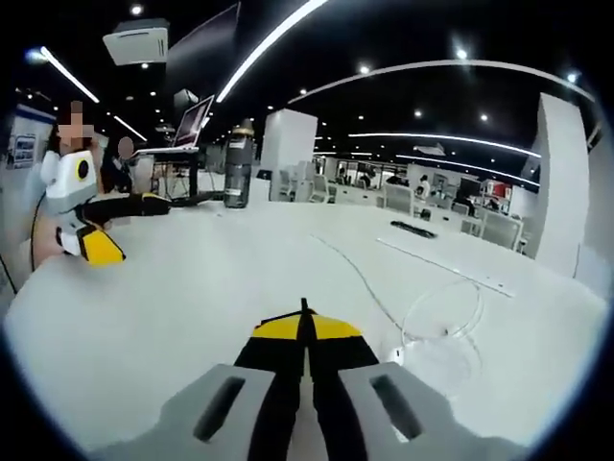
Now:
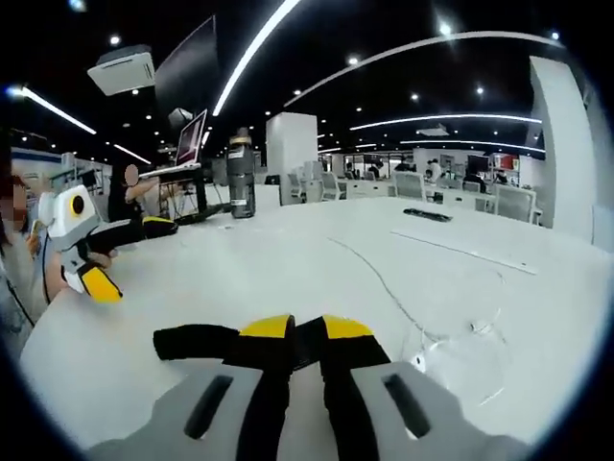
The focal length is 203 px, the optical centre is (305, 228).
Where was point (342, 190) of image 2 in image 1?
[331, 194]
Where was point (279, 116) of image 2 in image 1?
[281, 112]
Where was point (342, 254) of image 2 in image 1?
[330, 255]
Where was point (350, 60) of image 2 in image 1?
[361, 69]
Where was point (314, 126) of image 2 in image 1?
[313, 127]
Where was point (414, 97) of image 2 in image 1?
[418, 114]
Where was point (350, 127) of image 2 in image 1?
[349, 133]
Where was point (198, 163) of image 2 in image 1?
[196, 147]
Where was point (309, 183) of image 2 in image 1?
[300, 183]
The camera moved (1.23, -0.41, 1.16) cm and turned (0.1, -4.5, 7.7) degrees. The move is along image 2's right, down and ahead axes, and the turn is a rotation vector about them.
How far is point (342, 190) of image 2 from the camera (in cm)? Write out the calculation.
Same point in image 1: (331, 194)
Lens distortion: small
With the camera's turn undone = (331, 194) rotated by (-0.1, 4.5, -7.7) degrees = (342, 190)
Shift in x = 342 − 342 = 0 px, too small to triangulate
Depth ≈ 328.1 cm
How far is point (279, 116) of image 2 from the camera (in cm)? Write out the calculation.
Same point in image 1: (281, 112)
Lens distortion: too large to triangulate
Depth ≈ 437.2 cm
